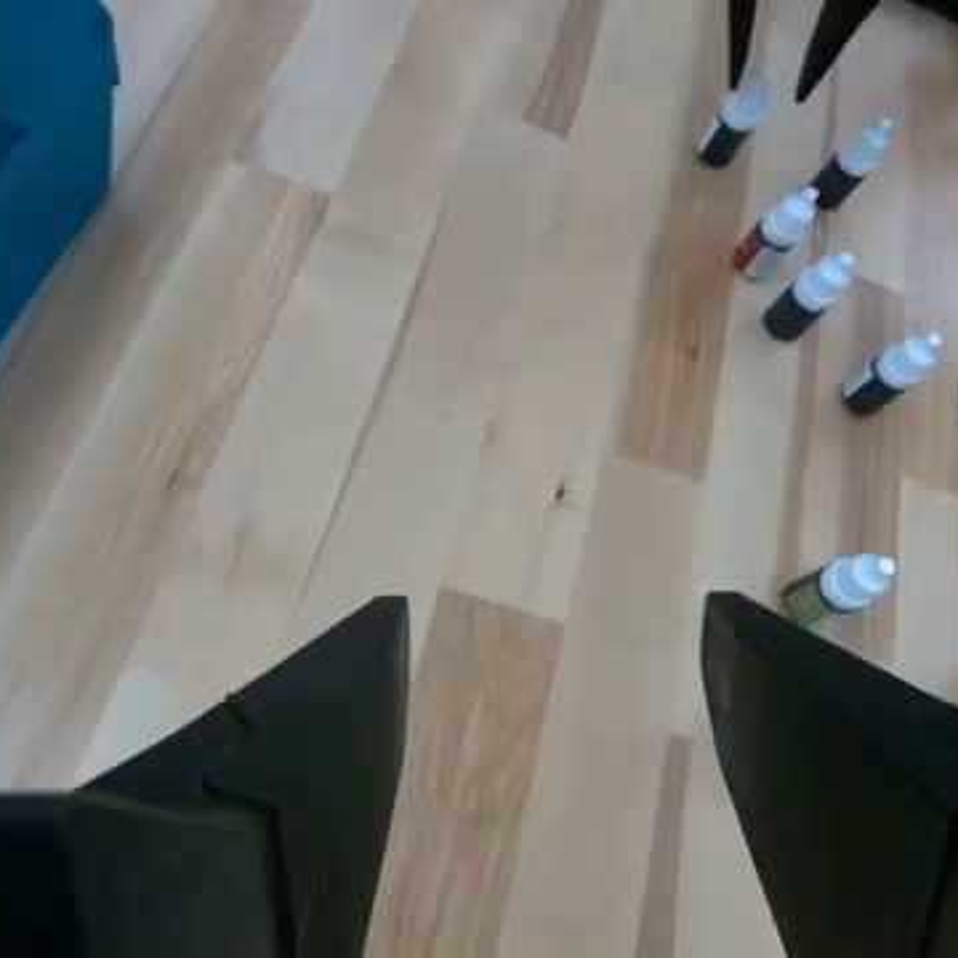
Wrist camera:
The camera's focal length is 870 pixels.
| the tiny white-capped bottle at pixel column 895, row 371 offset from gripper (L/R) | 0.16 meters right |
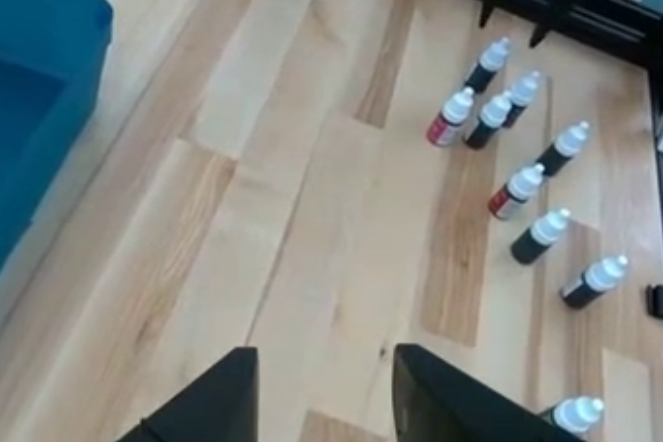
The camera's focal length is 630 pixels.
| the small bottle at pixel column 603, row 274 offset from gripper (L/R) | 0.20 meters right |
